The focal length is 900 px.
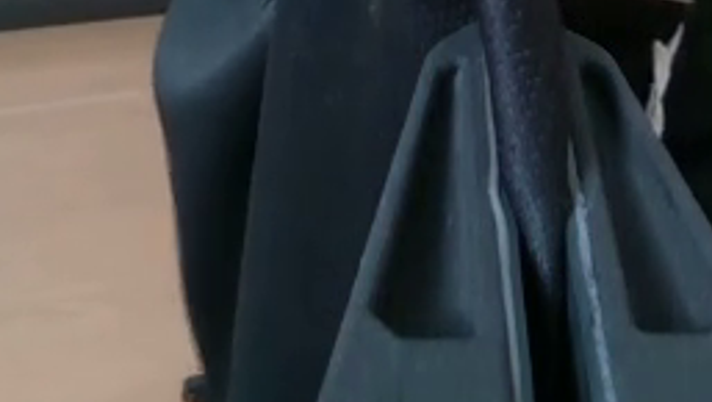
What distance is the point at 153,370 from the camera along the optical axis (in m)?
1.469

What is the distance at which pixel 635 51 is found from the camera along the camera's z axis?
1.834 feet

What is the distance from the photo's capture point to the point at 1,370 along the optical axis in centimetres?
143.8

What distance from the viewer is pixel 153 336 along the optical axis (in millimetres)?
1508

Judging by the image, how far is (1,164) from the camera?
172.2cm

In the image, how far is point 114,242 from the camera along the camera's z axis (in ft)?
5.353

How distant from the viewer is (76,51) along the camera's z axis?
197.1cm
